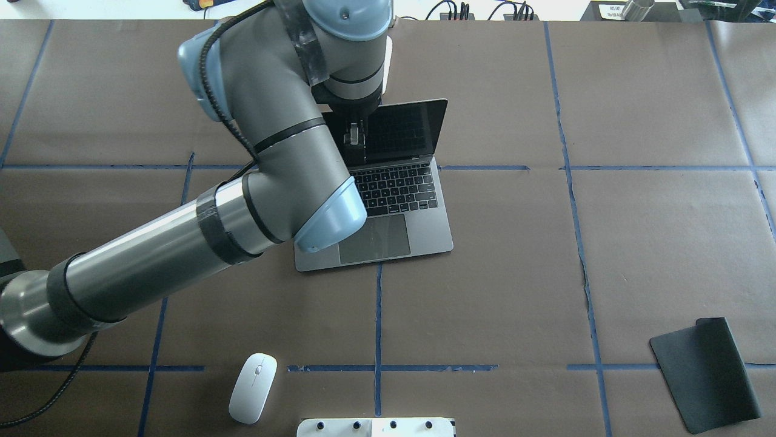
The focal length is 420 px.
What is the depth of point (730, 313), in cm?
79.7
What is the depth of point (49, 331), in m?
0.411
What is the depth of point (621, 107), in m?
0.954
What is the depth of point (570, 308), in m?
0.795
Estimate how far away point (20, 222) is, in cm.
84.6
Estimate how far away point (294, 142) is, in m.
0.372
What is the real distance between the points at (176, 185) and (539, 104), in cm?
81.1
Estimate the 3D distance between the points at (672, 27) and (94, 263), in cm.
126.6
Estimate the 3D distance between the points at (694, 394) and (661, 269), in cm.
22.5
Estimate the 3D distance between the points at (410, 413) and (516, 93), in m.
0.715
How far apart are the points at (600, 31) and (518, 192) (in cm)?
48.7
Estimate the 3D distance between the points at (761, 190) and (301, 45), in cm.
100.9
